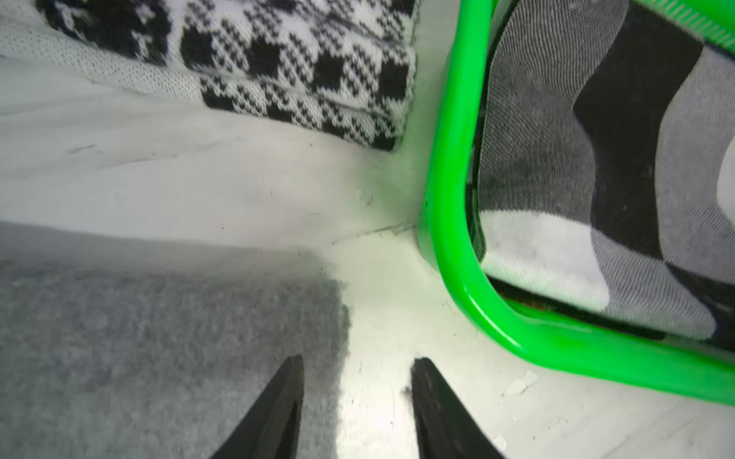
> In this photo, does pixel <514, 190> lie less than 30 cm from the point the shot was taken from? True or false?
True
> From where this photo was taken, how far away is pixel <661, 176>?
0.195 m
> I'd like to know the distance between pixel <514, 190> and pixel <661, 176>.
0.133 m
